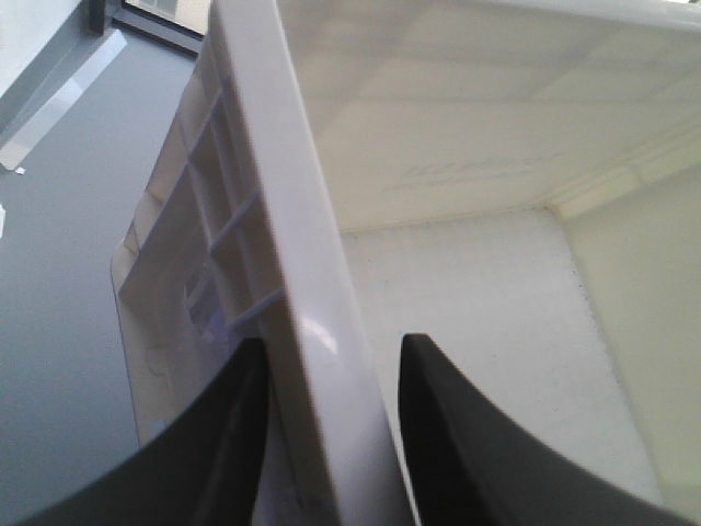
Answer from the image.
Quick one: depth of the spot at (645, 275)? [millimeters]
~407 mm
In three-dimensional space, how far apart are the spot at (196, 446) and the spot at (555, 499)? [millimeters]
~47 mm
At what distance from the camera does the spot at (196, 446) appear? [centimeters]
~7.7 cm
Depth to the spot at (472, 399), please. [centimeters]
~8.9 cm
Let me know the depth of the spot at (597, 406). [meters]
~0.408 m
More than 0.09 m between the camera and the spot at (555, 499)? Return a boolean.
false
